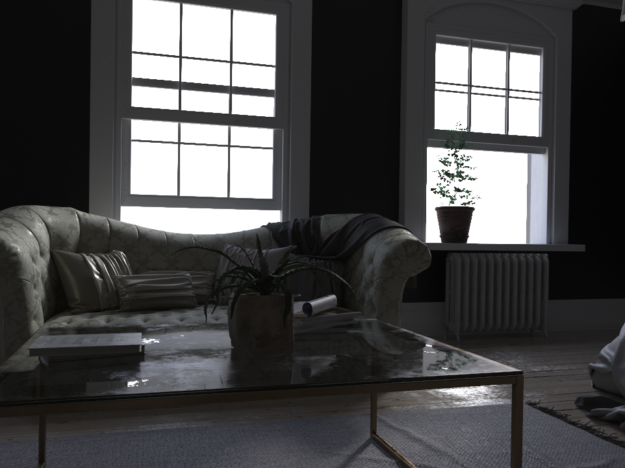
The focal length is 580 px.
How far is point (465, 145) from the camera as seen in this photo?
5.69 meters

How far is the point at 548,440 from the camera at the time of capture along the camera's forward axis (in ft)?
8.82

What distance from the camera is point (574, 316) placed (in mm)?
6091

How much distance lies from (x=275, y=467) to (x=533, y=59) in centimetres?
508

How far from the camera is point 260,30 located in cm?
508

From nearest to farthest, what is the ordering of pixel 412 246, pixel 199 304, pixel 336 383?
pixel 336 383 < pixel 412 246 < pixel 199 304

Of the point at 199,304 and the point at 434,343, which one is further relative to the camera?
the point at 199,304

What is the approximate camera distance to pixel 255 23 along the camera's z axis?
16.6 feet

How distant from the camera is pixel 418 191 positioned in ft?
17.9

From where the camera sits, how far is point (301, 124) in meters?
5.13

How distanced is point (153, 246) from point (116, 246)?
0.26 m

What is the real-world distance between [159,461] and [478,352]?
125 inches

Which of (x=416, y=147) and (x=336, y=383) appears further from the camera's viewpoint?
(x=416, y=147)

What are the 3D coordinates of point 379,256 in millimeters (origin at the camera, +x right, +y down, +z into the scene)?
(440, 146, 3806)

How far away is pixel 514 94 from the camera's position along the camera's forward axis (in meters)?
5.81

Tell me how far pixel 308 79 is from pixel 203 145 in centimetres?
111

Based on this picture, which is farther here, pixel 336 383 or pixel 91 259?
pixel 91 259

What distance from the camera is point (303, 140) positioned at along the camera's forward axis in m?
5.13

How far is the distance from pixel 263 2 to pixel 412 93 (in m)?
1.58

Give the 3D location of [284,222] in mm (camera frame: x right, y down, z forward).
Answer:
(-222, -94, 4635)

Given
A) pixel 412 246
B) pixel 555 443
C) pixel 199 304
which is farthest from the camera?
pixel 199 304

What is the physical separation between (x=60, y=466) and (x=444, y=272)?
4.13 m

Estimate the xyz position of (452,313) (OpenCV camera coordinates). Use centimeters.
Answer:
(131, 74, 539)
